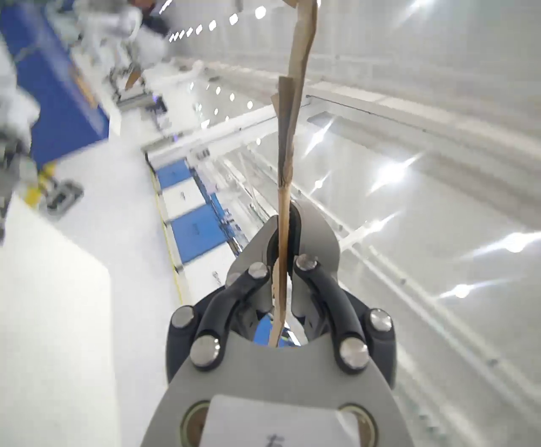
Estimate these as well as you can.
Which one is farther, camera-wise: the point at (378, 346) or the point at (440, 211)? The point at (440, 211).
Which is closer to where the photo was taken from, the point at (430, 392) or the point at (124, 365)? The point at (124, 365).
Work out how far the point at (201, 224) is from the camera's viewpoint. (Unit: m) 4.84 metres.
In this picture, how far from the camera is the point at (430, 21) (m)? 2.54 metres.
